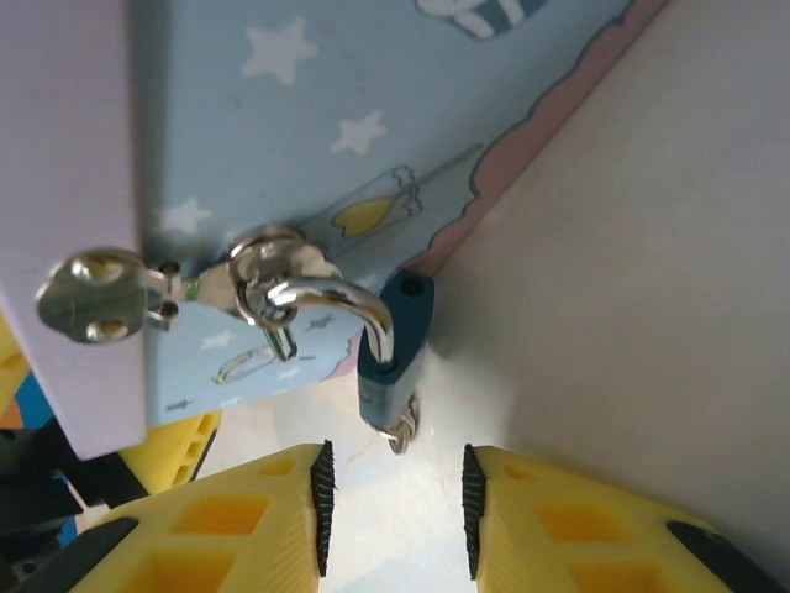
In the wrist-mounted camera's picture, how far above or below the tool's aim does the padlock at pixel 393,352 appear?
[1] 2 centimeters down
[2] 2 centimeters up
2
